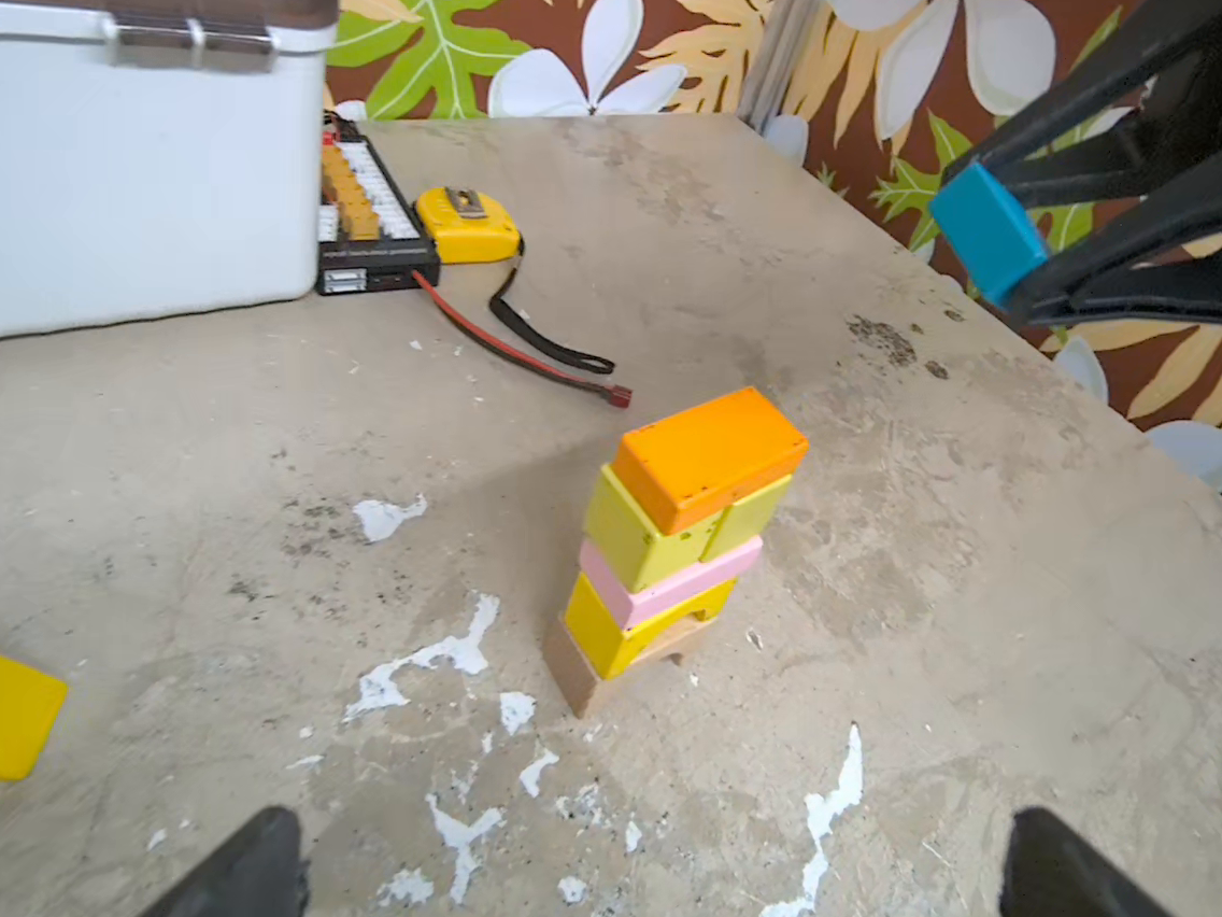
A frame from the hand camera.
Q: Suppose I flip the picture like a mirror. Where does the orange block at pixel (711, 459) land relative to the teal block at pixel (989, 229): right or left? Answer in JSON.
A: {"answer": "right"}
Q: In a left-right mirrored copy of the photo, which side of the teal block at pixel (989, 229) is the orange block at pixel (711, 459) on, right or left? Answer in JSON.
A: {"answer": "right"}
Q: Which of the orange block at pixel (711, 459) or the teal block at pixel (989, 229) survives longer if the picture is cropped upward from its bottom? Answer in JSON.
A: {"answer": "the teal block"}
